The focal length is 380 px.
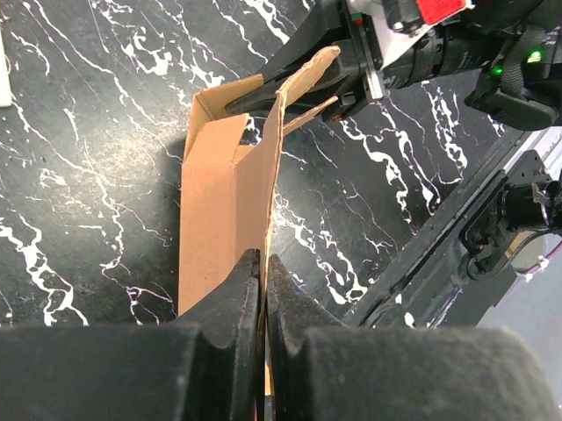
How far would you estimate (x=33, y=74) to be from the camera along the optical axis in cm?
30.1

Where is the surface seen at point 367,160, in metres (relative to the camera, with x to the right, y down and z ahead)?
(0.100, -0.058, 0.443)

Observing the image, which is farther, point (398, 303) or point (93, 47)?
point (398, 303)

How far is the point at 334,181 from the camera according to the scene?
42.1 cm

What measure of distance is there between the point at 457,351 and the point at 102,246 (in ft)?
1.080

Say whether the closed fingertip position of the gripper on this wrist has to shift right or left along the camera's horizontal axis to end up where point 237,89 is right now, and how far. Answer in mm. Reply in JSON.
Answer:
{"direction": "left", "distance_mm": 26}

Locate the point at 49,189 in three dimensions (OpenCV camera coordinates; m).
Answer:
(-0.189, -0.017, 0.301)

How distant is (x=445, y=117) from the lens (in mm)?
502

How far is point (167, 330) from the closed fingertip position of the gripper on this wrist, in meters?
0.116

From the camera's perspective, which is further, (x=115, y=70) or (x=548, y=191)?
(x=548, y=191)

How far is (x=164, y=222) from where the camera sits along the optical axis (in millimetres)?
340

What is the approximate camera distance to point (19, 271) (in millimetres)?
289

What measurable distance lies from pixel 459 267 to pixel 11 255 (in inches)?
19.37

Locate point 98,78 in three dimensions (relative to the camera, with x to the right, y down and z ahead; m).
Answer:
(-0.158, -0.114, 0.322)

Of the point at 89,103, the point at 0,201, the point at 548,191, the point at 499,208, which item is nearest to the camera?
the point at 0,201

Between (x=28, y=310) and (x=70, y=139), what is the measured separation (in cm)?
14.2

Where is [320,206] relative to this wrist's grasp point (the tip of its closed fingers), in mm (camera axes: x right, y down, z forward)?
(50, -23, 263)

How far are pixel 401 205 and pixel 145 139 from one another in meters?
0.300

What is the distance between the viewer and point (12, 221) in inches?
11.36

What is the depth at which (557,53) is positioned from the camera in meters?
0.269

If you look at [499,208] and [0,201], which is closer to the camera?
[0,201]

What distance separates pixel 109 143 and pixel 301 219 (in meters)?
0.199

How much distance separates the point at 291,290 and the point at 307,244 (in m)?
0.302

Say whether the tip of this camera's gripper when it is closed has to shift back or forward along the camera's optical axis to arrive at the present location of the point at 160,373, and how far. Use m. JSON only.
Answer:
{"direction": "back", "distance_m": 0.118}

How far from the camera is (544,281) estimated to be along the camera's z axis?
22.47 inches

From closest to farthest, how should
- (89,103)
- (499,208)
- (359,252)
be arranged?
(89,103) < (359,252) < (499,208)

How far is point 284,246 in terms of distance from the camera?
1.282ft
